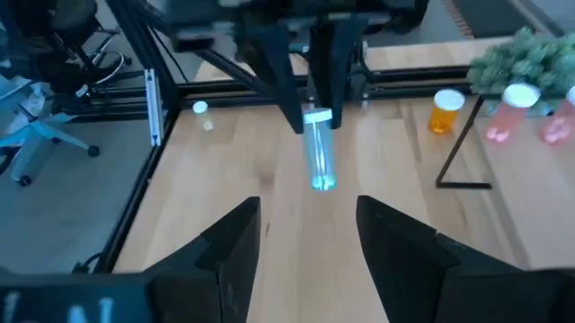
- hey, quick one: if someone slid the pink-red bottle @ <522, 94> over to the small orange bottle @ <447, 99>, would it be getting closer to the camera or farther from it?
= farther
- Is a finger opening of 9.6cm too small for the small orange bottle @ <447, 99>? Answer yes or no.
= No.
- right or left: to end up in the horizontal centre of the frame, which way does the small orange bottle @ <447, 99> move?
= left
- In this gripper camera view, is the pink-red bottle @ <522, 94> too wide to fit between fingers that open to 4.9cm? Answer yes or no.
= No.
